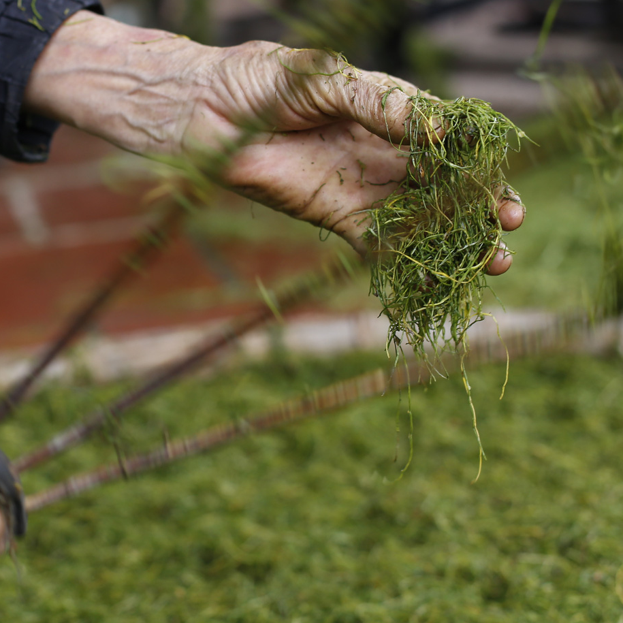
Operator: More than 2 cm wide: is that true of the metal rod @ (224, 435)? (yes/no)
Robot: No
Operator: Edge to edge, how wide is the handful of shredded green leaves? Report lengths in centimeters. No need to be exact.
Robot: 5
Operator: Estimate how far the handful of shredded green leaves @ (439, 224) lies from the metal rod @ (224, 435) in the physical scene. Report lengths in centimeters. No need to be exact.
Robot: 15
